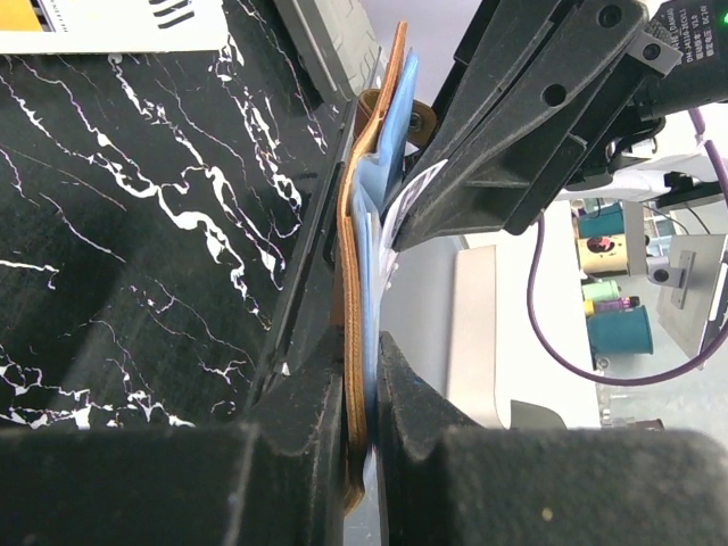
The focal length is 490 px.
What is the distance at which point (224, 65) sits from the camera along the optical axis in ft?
1.25

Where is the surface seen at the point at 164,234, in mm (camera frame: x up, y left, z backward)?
(23, 122, -302)

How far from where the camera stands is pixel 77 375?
23.8cm

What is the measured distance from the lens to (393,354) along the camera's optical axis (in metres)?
0.12

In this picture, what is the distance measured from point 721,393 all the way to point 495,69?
2.78m

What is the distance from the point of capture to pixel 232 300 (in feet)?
1.15

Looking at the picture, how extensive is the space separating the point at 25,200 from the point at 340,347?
193mm

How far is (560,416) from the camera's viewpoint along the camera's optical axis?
2.20 m

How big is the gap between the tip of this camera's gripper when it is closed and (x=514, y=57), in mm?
121

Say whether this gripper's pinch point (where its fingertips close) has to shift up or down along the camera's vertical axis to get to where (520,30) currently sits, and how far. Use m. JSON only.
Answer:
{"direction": "up", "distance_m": 0.111}

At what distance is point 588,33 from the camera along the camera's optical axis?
17.8 centimetres

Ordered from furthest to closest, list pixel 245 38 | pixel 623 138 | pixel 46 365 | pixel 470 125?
pixel 245 38 → pixel 623 138 → pixel 46 365 → pixel 470 125

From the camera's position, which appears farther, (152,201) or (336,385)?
(152,201)

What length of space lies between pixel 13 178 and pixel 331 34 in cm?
32.7

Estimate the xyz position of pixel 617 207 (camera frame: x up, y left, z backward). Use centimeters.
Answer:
(40.0, -155.4, -299.5)

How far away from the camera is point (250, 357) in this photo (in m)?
0.36

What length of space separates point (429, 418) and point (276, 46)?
1.489 feet

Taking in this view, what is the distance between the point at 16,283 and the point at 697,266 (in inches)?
35.19

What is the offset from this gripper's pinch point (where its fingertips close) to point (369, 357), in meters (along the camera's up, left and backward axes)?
(0.001, -0.002, 0.042)

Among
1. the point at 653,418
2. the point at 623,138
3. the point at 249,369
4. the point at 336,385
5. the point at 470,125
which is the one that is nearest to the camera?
the point at 336,385

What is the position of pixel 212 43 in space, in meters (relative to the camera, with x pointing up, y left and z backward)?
(0.146, 0.097, -0.313)

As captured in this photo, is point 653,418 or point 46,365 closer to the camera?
point 46,365

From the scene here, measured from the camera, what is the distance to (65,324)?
236 millimetres

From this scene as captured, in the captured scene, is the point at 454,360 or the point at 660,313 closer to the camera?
the point at 454,360

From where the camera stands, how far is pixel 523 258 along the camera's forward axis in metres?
1.00

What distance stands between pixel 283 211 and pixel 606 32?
0.30 metres

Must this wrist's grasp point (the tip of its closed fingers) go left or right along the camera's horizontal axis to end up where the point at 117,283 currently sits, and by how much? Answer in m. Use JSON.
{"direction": "left", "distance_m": 0.132}
